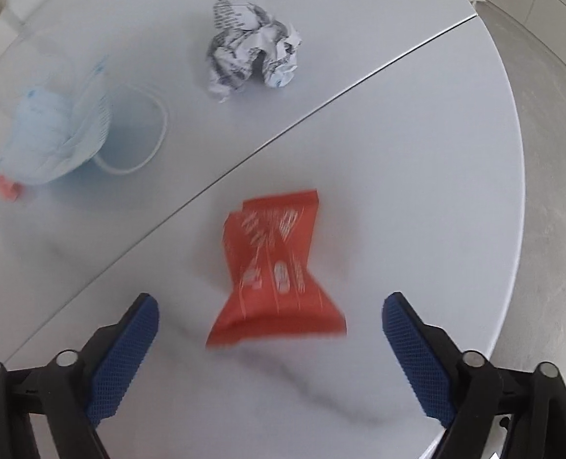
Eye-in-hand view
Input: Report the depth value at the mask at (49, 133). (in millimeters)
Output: Around 190 mm
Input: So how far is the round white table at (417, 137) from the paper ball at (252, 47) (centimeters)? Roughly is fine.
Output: Around 10 cm
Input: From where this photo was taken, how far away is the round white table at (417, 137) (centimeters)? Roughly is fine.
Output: Around 15 cm
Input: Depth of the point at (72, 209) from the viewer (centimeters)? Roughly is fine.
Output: Around 18 cm
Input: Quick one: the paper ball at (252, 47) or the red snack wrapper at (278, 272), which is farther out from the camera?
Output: The paper ball
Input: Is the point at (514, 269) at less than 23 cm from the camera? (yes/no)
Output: Yes
